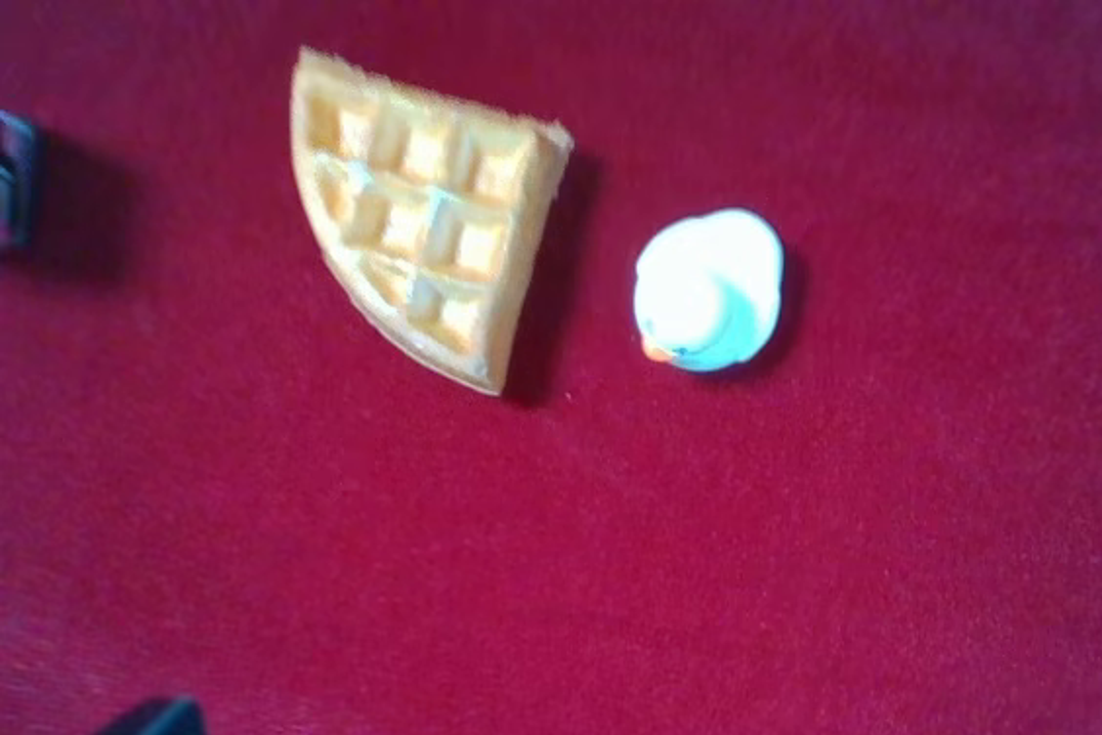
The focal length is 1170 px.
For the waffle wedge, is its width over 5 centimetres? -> Yes.
